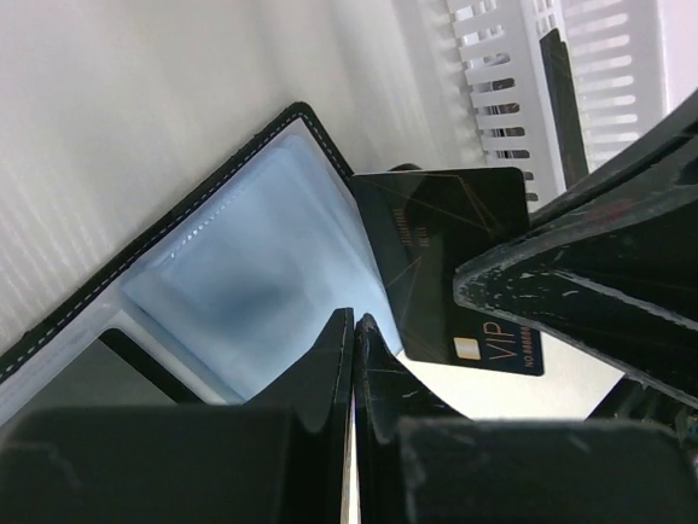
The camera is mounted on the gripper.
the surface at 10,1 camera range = 109 millimeters
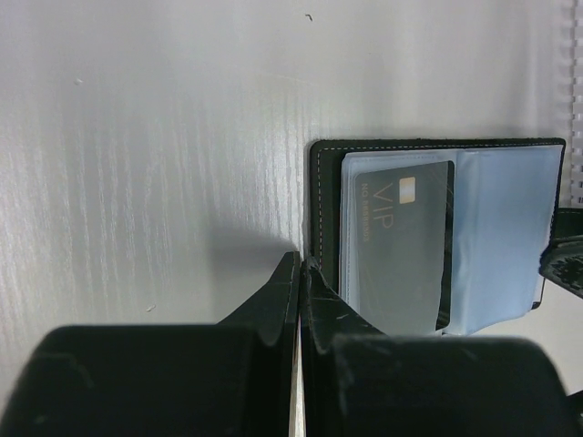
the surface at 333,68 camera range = 141 millimeters
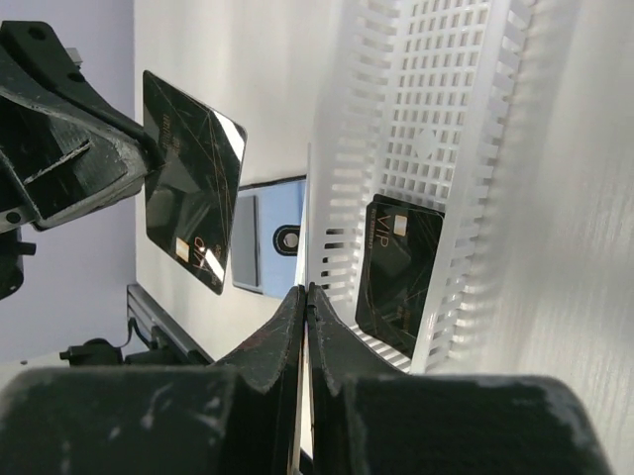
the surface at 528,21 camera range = 171 millimeters
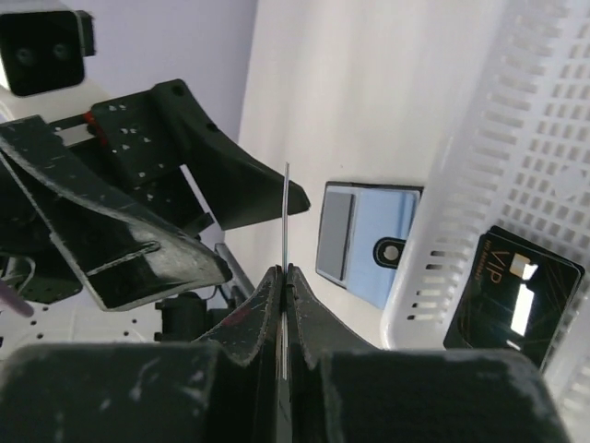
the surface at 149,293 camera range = 172 millimeters
